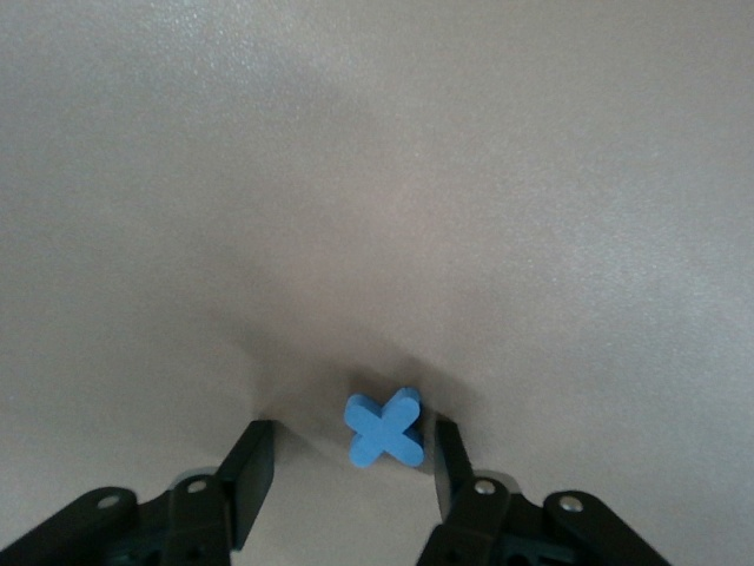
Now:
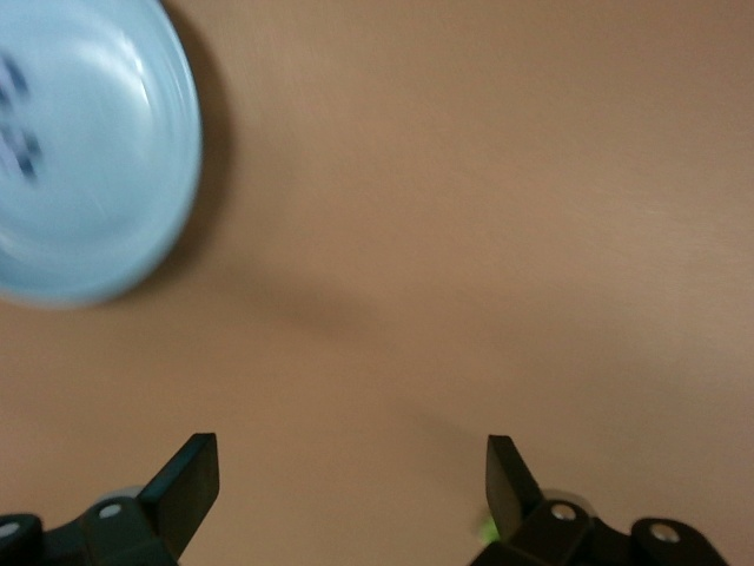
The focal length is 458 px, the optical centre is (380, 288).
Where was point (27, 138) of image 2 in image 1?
out of view
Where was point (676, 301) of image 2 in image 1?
[434, 263]
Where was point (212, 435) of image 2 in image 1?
on the gripper
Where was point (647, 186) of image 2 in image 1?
[382, 28]
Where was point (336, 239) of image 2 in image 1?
out of view
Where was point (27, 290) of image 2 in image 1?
out of view
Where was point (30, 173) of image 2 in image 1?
out of view
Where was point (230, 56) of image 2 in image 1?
out of view
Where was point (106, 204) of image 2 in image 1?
out of view
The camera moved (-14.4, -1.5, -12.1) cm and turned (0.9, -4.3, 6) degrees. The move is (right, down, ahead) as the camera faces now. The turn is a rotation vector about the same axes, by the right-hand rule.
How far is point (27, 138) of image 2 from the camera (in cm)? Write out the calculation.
Same point in image 1: out of view, so can't triangulate
Depth ≈ 26.7 cm
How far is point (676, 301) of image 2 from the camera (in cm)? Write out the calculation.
Same point in image 1: (434, 263)
Lens distortion: small
With the camera's turn undone = (434, 263) rotated by (-0.9, 4.3, -6) degrees = (467, 263)
Parallax in x = 467 − 676 = -209 px
Pixels from centre = 467 − 380 = 87 px
Depth = (focal length × move right − pixels from centre × move ahead) ÷ parallax = (458 × (-14.4) − 87 × (-12.1)) ÷ (-209) = (-6595.2 − (-1052.7)) ÷ (-209) = -5542.5 ÷ (-209) = 26.5 cm
